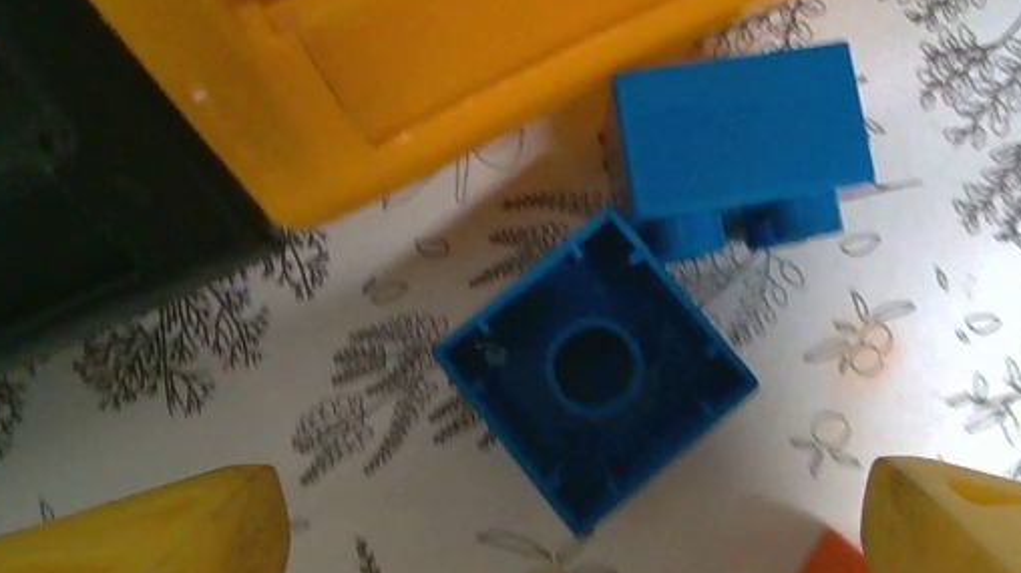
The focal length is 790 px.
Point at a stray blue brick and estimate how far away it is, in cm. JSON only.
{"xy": [595, 368], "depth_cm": 10.9}
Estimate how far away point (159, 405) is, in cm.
12.7
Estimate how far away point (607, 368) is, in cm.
10.9
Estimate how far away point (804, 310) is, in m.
0.128
